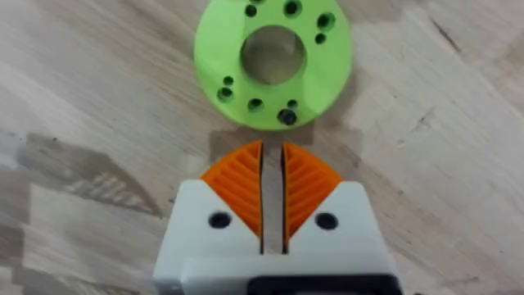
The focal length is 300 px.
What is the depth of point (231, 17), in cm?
15.9
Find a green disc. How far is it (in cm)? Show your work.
Position in the image: (279, 106)
Opposite edges: (195, 65), (350, 65)
Size in the image = 350 − 195 = 155 px
True size ≈ 8.9 cm
Distance from the camera = focal length × true size ÷ size in the image = 300 × 8.9 ÷ 155 = 17.2 cm
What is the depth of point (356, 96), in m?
0.20
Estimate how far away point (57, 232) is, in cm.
24.9
